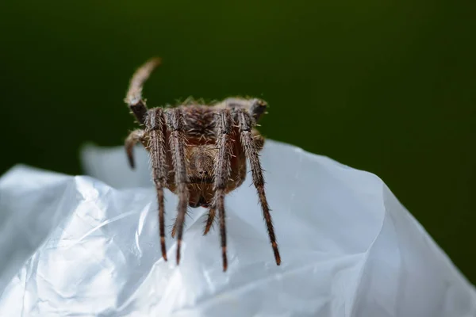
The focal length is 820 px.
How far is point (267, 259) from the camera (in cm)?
6.4
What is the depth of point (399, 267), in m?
0.062
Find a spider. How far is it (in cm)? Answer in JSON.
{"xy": [199, 154], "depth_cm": 6.8}
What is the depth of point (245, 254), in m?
0.064
